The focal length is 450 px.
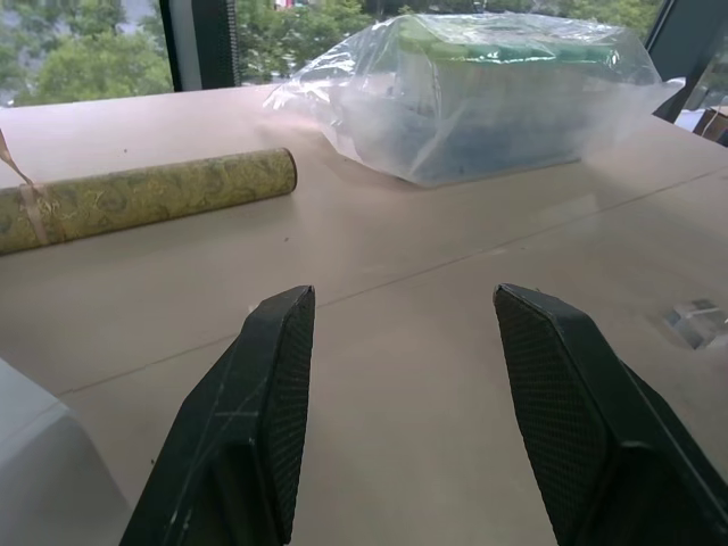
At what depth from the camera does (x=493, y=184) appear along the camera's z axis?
0.45 m

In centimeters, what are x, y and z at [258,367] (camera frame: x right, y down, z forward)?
(-1.6, 1.4, 6.6)

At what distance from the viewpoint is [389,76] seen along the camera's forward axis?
0.39 metres

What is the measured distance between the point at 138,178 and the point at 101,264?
0.223 ft

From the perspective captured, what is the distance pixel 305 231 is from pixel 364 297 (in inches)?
3.40

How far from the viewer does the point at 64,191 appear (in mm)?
299

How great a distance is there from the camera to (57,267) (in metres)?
0.29

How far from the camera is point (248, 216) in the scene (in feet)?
1.19

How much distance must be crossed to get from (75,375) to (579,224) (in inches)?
16.04

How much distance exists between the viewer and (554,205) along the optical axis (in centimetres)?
43.7

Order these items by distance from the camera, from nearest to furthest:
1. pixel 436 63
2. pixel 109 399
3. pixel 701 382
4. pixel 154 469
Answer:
pixel 154 469 → pixel 109 399 → pixel 701 382 → pixel 436 63

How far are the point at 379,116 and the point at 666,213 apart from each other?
0.31 meters

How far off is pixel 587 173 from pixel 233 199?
38.5 centimetres

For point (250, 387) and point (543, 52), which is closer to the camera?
point (250, 387)

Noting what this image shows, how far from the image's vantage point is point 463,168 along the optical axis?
443 millimetres

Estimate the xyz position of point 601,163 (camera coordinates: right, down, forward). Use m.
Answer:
(0.279, -0.129, 0.525)

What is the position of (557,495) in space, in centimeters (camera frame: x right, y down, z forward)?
(3.0, 3.5, 6.9)

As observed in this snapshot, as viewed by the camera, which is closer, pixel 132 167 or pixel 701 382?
pixel 701 382

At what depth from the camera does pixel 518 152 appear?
1.527 ft

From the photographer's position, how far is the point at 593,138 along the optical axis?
0.50 metres

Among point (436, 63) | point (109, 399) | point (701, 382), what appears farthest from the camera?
point (436, 63)

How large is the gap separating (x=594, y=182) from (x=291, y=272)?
0.36m

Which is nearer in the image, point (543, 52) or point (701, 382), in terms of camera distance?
point (701, 382)
